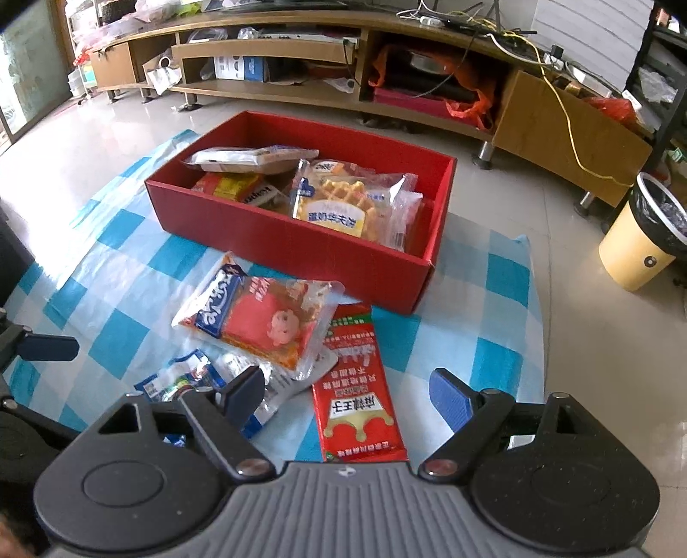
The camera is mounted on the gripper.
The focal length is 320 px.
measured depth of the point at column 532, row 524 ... 4 cm
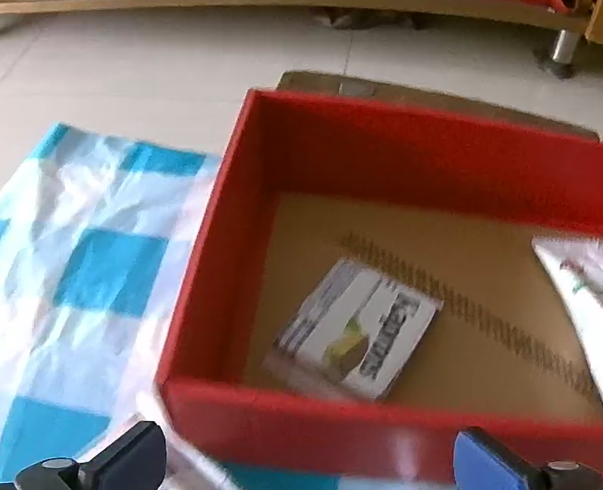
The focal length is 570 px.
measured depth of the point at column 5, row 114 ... 81 cm
